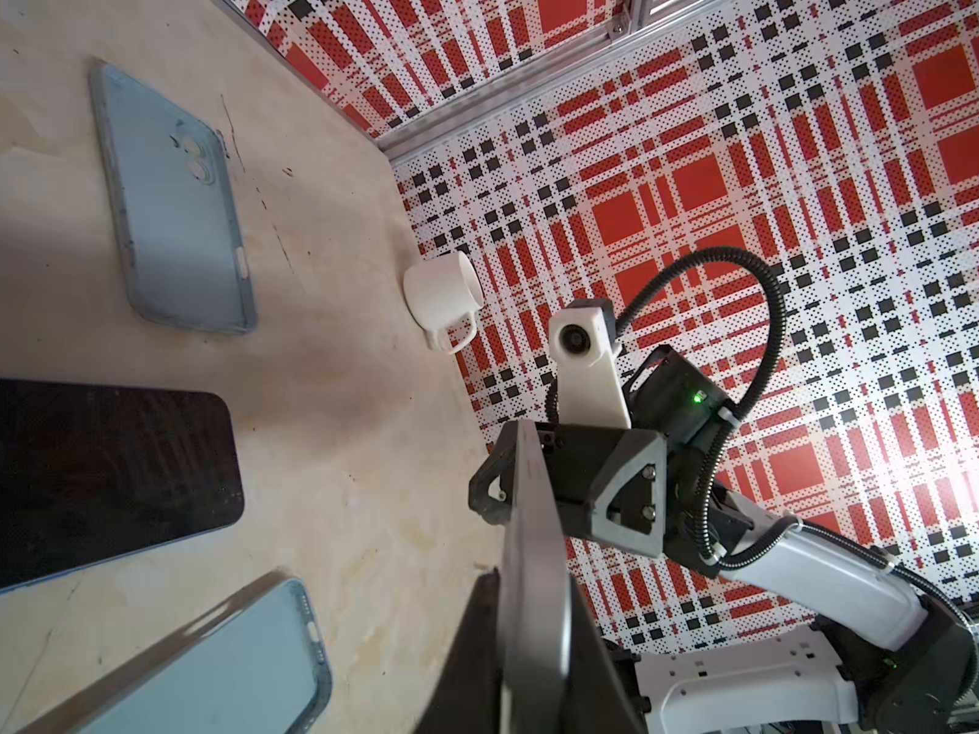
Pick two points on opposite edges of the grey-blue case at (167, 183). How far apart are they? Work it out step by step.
Real size ≈ 15.5 cm
Opposite edges: (148, 87), (197, 329)
Size in the image = √((197 − 148)² + (329 − 87)²) = 247 px
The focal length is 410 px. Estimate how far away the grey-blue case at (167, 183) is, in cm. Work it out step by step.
Depth = focal length × real size / size in the image = 410 × 15.5 / 247 = 25.7 cm
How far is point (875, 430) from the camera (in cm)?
66.5
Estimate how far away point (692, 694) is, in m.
0.402
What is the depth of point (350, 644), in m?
0.283
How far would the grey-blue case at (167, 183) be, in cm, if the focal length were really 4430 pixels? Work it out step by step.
Depth = focal length × real size / size in the image = 4430 × 15.5 / 247 = 278.0 cm
